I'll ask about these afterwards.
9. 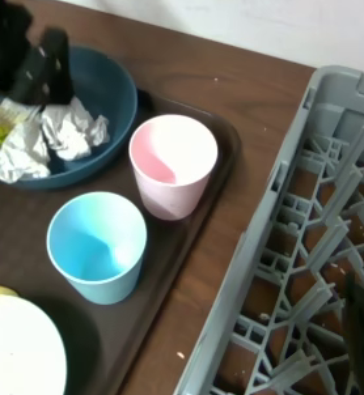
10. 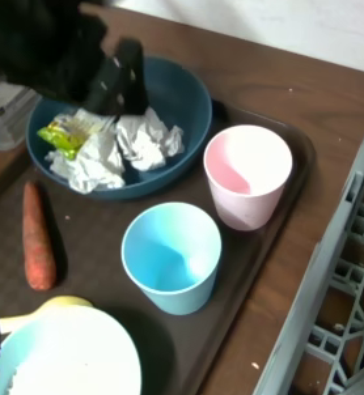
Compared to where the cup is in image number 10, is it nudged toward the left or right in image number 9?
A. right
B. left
B
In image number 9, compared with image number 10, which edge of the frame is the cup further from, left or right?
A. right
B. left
A
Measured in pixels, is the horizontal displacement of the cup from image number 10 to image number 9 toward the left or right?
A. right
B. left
B
